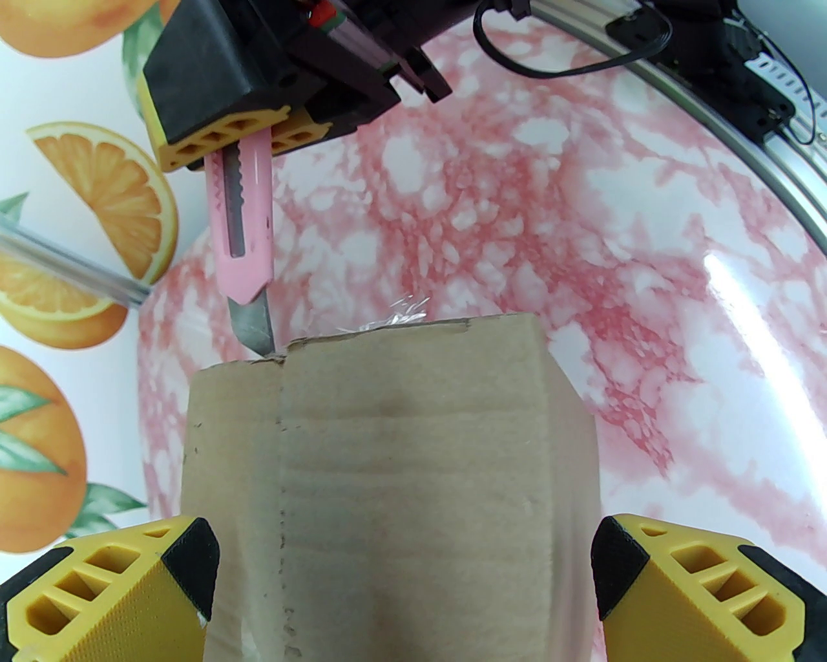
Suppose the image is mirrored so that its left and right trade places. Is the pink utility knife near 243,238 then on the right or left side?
right
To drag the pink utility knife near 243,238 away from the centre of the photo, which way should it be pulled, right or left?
left
